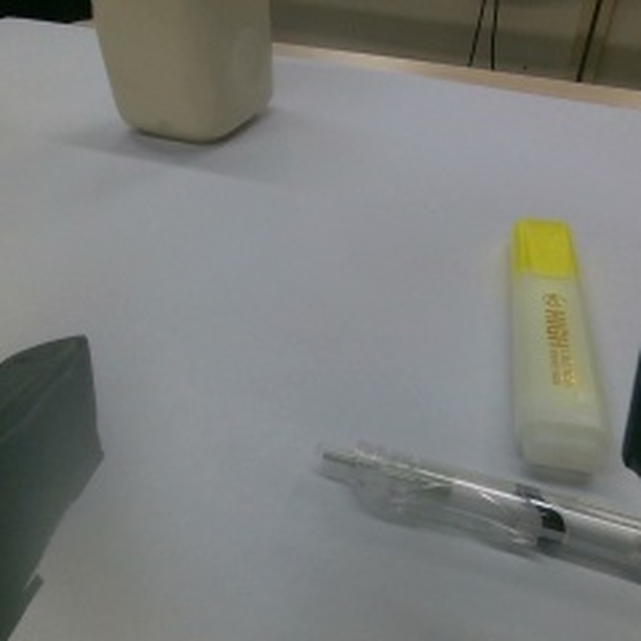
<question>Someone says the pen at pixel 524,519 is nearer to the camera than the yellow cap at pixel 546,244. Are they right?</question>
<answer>Yes</answer>
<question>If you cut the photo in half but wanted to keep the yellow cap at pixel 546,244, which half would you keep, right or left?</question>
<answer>Right</answer>
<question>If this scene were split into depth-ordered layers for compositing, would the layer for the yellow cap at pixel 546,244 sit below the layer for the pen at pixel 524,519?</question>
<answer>Yes</answer>
